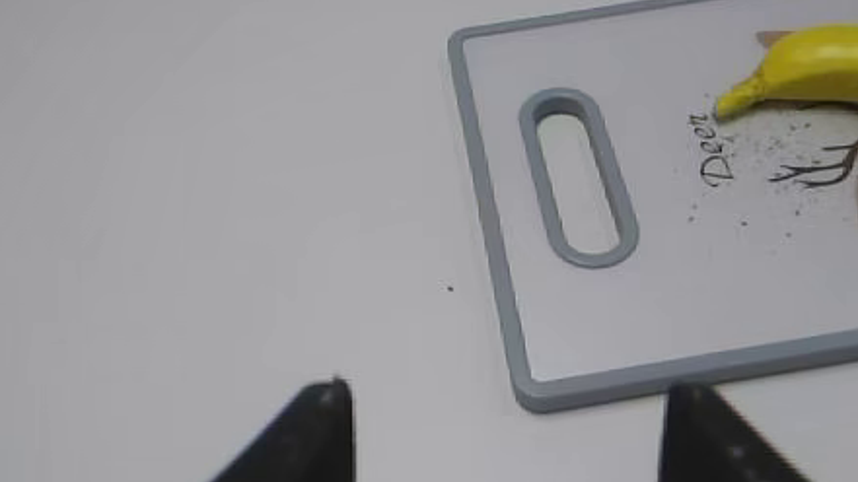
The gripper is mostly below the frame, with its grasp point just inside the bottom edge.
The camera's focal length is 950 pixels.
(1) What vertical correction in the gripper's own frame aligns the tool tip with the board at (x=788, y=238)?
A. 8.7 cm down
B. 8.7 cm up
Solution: A
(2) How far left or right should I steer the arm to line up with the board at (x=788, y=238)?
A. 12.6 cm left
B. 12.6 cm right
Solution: B
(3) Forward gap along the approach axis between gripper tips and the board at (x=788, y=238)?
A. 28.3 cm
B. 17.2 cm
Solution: A
